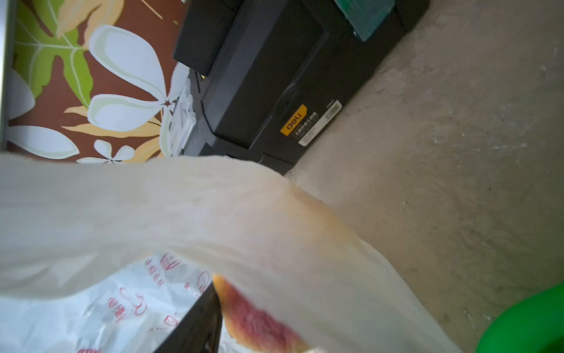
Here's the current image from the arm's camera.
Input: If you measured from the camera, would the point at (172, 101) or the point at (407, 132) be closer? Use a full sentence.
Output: Comparing how far the point at (172, 101) and the point at (407, 132) are from the camera, the nearer is the point at (407, 132).
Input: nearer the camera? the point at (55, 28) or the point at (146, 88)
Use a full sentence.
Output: Checking the point at (55, 28) against the point at (146, 88), the one with less depth is the point at (55, 28).
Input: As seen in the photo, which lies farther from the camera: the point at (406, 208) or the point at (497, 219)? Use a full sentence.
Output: Out of the point at (406, 208) and the point at (497, 219), the one further from the camera is the point at (406, 208).
